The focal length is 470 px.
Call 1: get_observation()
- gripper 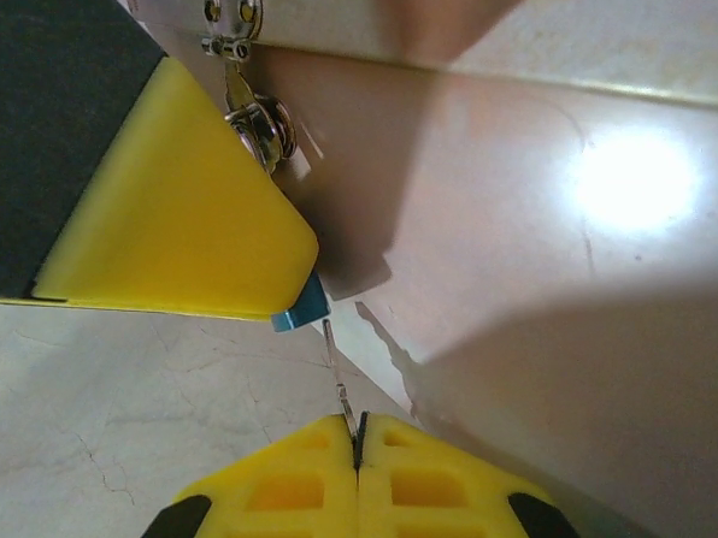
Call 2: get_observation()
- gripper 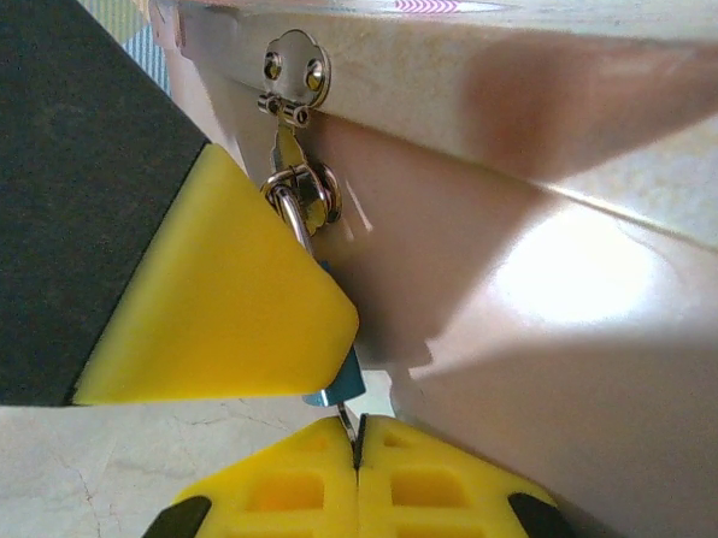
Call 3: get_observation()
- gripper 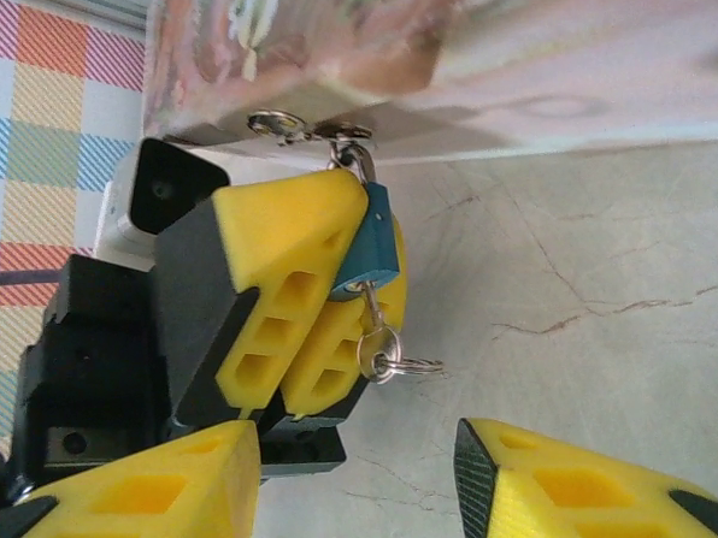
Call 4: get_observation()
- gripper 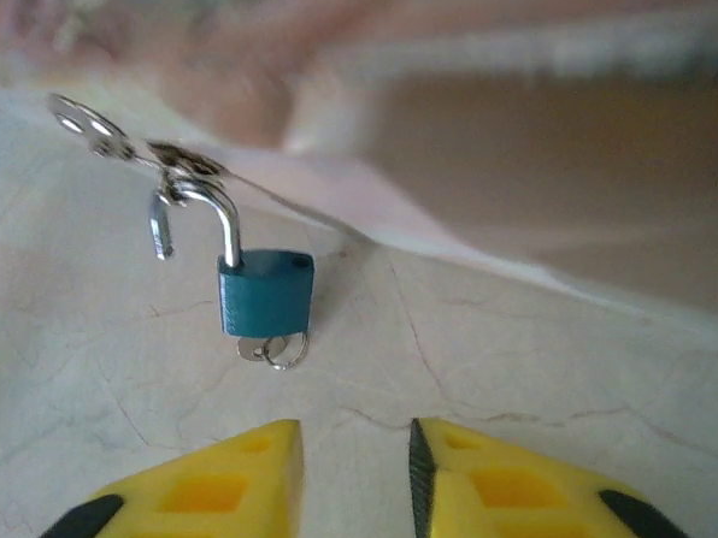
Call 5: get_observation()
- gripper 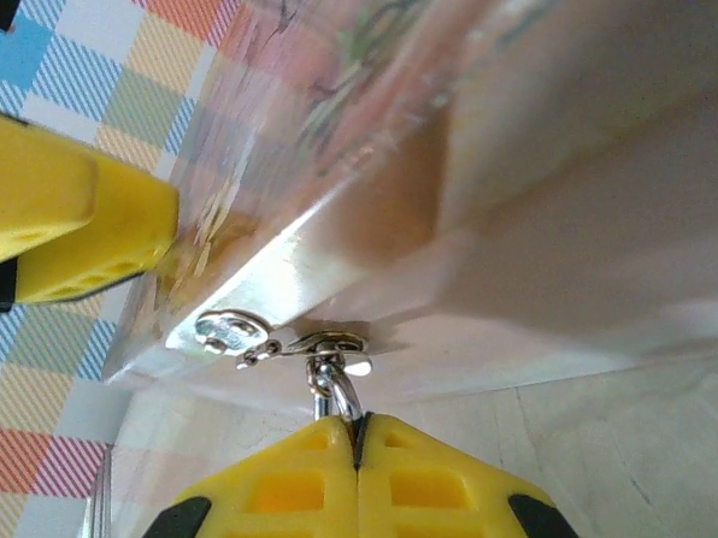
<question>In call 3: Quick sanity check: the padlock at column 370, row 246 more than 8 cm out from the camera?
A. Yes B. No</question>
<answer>A.</answer>
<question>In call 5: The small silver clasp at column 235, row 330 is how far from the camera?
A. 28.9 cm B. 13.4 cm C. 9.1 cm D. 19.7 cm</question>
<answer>C.</answer>
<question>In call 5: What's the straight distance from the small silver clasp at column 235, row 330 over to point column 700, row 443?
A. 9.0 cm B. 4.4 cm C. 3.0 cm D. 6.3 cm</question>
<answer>A.</answer>
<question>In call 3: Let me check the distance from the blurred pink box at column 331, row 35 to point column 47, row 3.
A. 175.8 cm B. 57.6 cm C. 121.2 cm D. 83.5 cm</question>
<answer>D.</answer>
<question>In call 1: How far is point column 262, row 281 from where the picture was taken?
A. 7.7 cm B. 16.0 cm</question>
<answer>A.</answer>
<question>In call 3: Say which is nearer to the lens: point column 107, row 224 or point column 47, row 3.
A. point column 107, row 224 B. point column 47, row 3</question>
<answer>A.</answer>
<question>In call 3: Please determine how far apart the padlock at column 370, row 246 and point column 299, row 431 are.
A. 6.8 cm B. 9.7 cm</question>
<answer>A.</answer>
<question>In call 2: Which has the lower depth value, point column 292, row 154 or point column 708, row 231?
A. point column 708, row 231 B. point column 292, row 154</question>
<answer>A.</answer>
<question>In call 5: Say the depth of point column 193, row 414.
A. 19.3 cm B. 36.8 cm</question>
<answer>B.</answer>
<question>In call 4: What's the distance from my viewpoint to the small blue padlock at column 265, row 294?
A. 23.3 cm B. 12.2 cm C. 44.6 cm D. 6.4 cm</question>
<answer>B.</answer>
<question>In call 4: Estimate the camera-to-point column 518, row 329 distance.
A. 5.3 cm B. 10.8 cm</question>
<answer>B.</answer>
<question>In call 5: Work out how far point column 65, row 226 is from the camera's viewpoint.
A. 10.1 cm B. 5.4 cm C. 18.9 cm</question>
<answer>A.</answer>
